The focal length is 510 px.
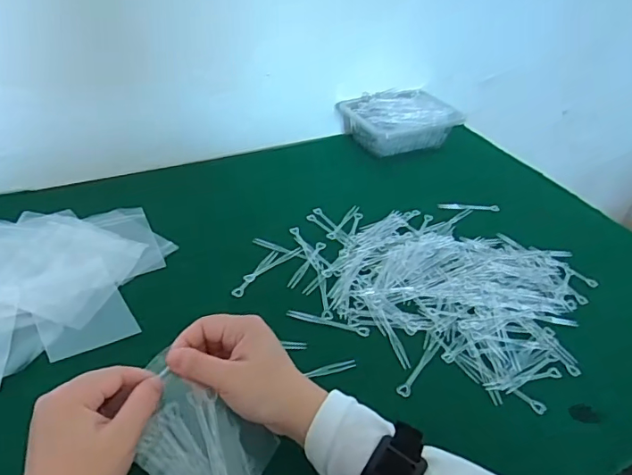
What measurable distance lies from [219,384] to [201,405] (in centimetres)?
3.0

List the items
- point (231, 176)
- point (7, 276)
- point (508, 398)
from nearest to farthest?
point (508, 398) → point (7, 276) → point (231, 176)

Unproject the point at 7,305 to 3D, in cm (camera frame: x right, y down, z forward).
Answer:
(-29.7, 6.6, 48.8)

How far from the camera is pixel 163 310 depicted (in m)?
0.514

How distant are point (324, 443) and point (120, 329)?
0.795 ft

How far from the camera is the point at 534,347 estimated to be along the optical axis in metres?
0.508

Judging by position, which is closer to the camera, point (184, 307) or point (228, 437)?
point (228, 437)

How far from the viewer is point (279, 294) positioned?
551 millimetres

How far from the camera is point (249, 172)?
73.4 cm

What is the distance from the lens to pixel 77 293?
0.519 metres

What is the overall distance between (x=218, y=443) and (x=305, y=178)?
426mm

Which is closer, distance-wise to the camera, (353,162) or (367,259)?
(367,259)

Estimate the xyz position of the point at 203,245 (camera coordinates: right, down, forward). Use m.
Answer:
(-0.132, 0.009, 0.597)

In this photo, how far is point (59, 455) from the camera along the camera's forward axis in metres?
0.309

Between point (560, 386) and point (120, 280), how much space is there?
0.453m

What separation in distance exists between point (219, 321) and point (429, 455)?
0.181 meters

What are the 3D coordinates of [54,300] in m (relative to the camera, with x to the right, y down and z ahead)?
(-0.261, 0.063, 0.507)

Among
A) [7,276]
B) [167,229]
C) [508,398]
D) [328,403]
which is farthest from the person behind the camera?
[167,229]

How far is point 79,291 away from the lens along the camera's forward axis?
0.521 metres

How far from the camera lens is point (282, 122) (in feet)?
2.576

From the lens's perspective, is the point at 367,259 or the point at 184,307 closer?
the point at 184,307

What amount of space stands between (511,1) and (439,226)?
85.1 cm

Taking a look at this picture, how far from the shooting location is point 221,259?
580 mm
